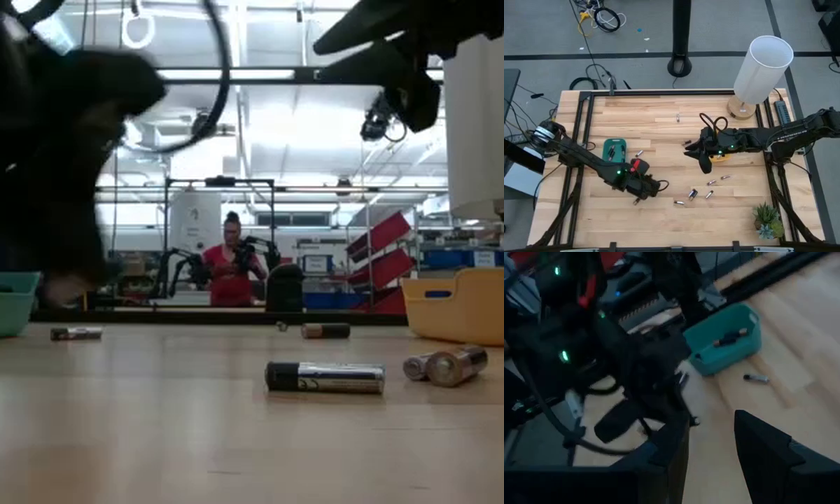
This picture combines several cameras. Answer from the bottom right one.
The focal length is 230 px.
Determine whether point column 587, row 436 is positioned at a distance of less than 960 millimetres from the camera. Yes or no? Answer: Yes
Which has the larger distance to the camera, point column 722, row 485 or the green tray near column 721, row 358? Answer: green tray near column 721, row 358
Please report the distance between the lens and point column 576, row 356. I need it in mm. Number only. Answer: 250
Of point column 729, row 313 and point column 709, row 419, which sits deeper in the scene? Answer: point column 729, row 313
